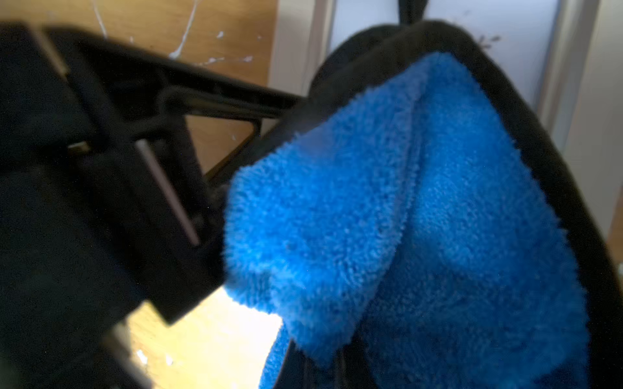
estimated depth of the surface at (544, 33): 9.0 cm
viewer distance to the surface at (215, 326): 14.2 cm
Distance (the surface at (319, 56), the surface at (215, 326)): 16.6 cm
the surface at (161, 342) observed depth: 15.4 cm
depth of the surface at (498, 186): 7.5 cm
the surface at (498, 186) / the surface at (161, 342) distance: 21.3 cm
